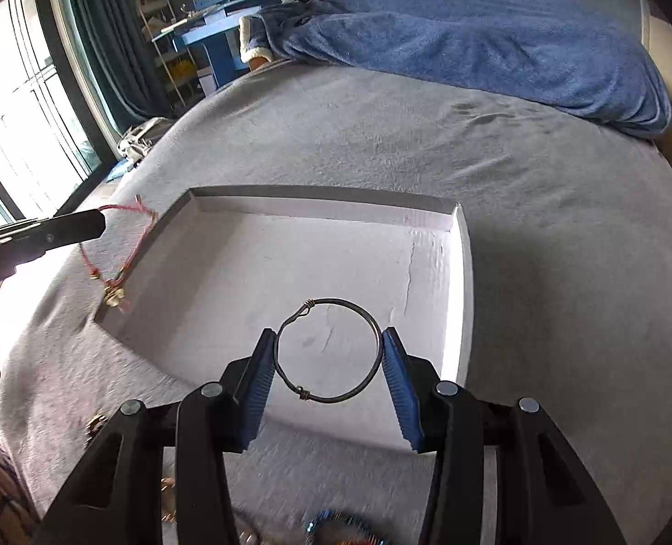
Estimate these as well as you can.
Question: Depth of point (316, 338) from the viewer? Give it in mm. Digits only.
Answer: 198

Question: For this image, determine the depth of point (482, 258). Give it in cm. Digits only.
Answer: 22.4

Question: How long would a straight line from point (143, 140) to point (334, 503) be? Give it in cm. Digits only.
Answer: 166.8

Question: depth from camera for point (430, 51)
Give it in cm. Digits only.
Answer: 55.1

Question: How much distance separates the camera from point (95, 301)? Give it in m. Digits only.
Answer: 0.250

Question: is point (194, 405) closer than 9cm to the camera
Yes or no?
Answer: Yes.

